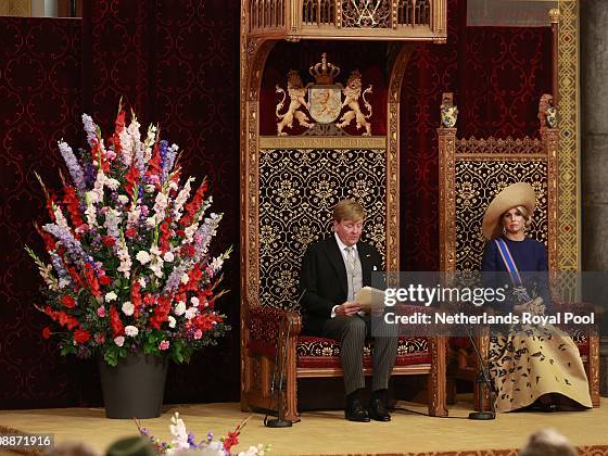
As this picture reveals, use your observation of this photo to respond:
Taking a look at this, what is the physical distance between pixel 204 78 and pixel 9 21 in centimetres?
114

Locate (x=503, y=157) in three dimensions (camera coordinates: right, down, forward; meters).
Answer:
(1.08, -0.38, 12.47)

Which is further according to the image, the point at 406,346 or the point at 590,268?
the point at 590,268

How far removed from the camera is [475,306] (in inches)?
475

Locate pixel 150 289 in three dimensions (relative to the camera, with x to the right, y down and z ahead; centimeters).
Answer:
(-75, 30, 1120)

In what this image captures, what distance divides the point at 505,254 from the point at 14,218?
260 centimetres

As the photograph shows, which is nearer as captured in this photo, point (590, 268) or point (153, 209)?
point (153, 209)

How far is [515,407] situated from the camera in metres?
11.8

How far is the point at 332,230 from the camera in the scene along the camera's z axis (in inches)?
476

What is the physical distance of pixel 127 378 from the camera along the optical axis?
11348 mm

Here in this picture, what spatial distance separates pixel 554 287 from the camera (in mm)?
12463

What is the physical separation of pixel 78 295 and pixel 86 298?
61mm

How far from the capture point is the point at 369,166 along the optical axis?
12.3 metres

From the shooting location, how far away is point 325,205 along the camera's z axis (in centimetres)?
1220

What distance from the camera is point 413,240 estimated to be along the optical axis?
13.0 m

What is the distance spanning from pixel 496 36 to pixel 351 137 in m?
1.45

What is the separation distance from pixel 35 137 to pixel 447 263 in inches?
91.2

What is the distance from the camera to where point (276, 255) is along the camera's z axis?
39.8 ft

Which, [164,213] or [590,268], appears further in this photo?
[590,268]

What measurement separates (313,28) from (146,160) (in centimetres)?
106

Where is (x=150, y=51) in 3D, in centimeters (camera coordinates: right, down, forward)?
(-83, -95, 1238)
